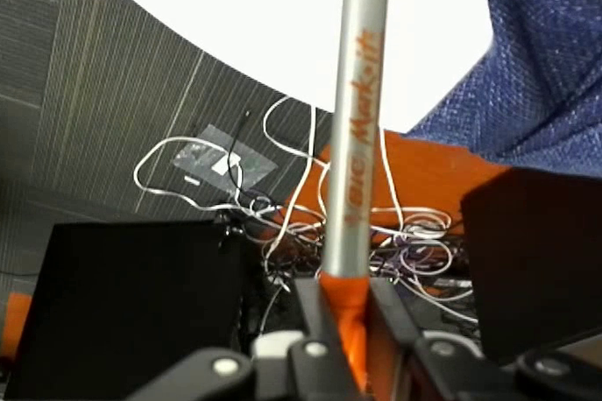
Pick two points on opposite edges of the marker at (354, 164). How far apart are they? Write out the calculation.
Physical size ≈ 1.0 cm
Edge pixels: (330, 163), (373, 165)
Apparent size = √((373 − 330)² + (165 − 163)²) = 43 px
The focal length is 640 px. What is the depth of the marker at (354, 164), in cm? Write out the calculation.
Distance = focal length × physical size / apparent size = 640 × 1.0 / 43 = 14.9 cm
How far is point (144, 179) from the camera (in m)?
1.644
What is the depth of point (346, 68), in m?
0.148
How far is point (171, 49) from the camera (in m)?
1.249
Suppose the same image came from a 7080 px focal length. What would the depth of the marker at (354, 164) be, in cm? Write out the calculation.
Distance = focal length × physical size / apparent size = 7080 × 1.0 / 43 = 164.7 cm
